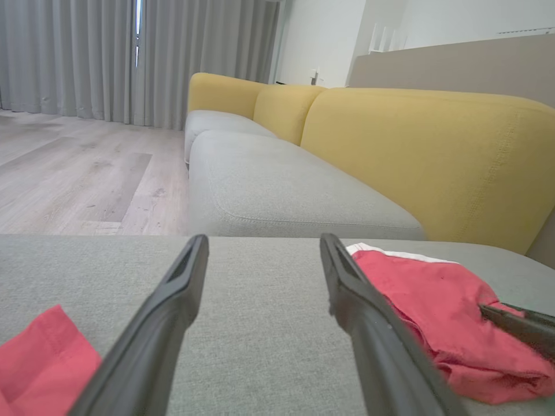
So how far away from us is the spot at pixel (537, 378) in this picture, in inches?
approximately 8.1 inches
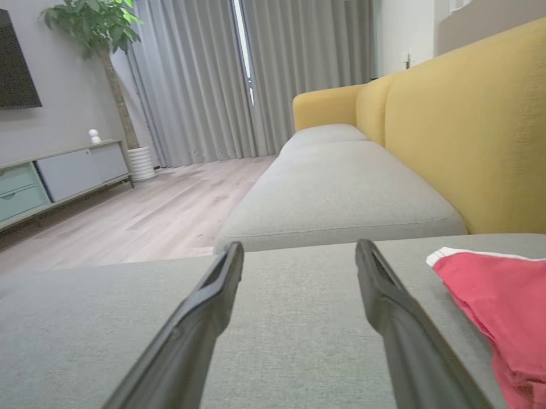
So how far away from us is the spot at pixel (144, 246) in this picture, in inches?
approximately 59.5 inches
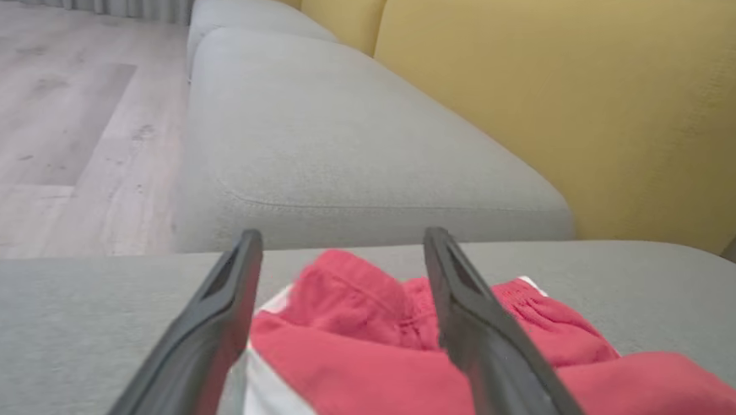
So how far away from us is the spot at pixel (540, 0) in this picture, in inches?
approximately 32.1 inches
